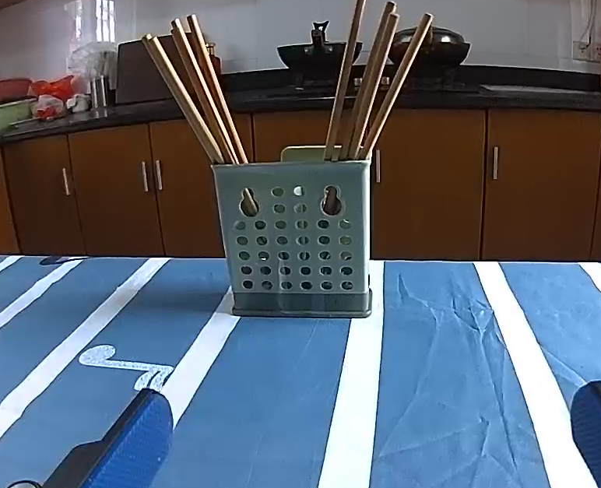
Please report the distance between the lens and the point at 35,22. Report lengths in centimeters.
216.4 cm
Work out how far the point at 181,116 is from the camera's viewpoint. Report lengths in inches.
62.5 in
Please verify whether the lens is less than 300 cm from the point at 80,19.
Yes
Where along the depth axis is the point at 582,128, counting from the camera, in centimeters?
136.0 cm
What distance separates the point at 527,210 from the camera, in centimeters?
149.7 cm
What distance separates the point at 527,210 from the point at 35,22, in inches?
102.5 in
